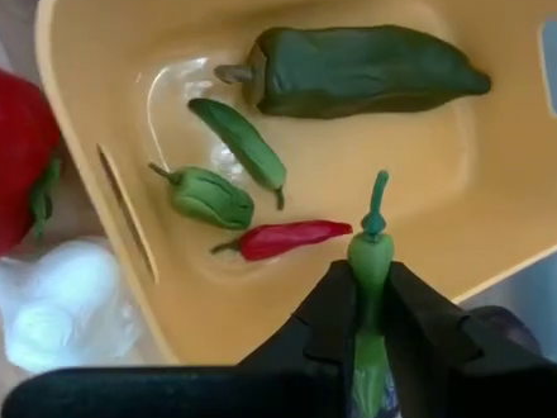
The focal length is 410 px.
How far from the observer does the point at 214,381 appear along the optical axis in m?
0.04

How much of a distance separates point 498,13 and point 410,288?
0.18 metres

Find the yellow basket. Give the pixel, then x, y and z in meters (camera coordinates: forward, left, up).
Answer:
(551,171), at (0.189, -0.137, 0.019)

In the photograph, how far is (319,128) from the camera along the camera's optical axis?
21.1cm

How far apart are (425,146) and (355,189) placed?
0.05 meters

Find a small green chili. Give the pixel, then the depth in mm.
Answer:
(369, 255), 95 mm

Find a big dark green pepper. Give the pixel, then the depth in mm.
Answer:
(361, 69), 181 mm

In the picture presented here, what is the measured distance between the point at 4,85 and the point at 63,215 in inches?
1.96

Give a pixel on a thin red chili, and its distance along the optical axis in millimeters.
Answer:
[286, 238], 203 millimeters

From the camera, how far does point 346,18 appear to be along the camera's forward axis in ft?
0.67

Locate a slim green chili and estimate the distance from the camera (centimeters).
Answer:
(241, 141), 19.2 centimeters

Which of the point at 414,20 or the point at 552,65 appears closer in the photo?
the point at 552,65

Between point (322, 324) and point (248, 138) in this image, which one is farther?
point (248, 138)

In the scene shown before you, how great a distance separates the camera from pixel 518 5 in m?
0.18

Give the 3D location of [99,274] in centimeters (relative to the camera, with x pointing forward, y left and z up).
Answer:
(14.7, 6.0, -2.2)

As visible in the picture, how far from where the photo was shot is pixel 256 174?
0.20 m

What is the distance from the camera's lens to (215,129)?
7.62 inches

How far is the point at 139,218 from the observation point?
140 mm

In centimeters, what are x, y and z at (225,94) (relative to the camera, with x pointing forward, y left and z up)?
(19.5, 2.4, 5.3)

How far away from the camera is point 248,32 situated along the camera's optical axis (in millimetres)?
190

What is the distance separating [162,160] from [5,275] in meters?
0.07
